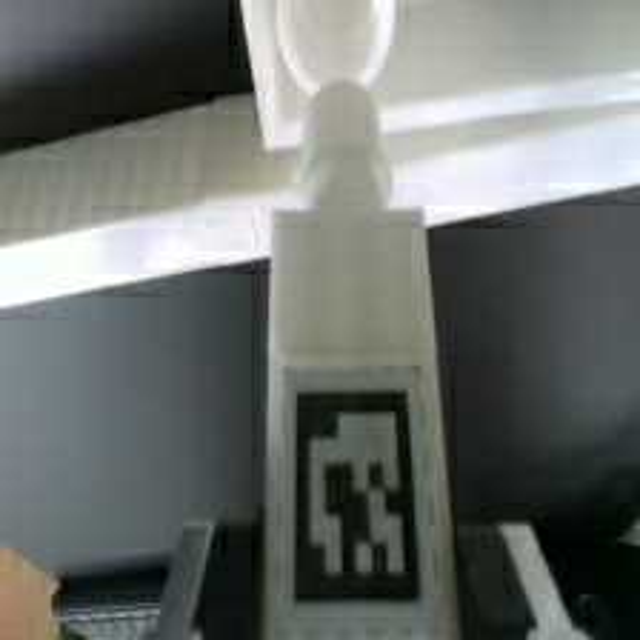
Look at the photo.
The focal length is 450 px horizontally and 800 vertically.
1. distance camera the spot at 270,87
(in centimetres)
13.8 centimetres
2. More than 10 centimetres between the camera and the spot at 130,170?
yes
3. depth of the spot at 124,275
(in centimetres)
18.1 centimetres
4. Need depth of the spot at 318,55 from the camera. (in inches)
5.4 inches
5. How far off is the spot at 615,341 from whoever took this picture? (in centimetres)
26.4 centimetres
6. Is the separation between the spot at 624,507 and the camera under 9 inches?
no
